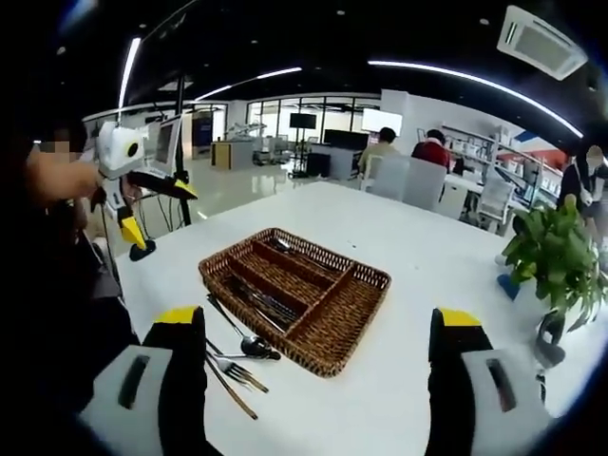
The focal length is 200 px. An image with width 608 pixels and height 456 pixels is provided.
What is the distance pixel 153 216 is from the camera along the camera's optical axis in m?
2.388

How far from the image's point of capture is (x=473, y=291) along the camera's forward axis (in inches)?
16.60

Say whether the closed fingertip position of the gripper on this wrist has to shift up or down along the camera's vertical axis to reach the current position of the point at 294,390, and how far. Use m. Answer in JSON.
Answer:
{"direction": "down", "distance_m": 0.193}

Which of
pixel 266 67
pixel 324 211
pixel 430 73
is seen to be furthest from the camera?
pixel 266 67

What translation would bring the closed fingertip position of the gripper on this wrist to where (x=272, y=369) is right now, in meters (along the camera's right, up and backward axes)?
(-0.077, -0.175, -0.115)

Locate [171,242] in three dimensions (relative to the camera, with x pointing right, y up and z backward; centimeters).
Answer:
(-45.2, -7.0, -51.2)

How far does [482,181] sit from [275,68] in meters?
5.453

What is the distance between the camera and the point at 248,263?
470 millimetres

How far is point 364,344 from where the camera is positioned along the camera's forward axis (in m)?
0.304

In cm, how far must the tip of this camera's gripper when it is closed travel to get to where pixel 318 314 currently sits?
25.0

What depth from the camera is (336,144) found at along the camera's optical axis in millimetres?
4940

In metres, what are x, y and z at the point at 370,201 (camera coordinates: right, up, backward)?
(0.290, 0.097, -1.002)

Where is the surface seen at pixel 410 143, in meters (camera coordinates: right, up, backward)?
(2.436, 1.946, -4.399)

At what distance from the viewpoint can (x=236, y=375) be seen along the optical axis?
217 mm

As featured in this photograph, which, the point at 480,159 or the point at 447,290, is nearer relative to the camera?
the point at 447,290

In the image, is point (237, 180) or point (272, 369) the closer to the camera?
point (272, 369)

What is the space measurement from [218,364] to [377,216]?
78.0 cm

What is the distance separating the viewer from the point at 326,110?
554.6 centimetres

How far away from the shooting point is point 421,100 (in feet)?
13.142

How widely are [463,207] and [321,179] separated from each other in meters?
3.110

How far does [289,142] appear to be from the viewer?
569.8 cm

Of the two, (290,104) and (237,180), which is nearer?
(237,180)

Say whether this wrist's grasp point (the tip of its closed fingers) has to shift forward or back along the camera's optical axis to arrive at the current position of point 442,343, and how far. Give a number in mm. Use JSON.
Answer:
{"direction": "back", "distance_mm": 62}

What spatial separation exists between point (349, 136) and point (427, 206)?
4307 mm

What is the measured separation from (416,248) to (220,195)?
3.398 meters

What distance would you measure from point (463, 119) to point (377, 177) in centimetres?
462.2

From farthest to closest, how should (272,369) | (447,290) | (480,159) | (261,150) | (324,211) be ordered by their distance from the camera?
1. (261,150)
2. (480,159)
3. (324,211)
4. (447,290)
5. (272,369)
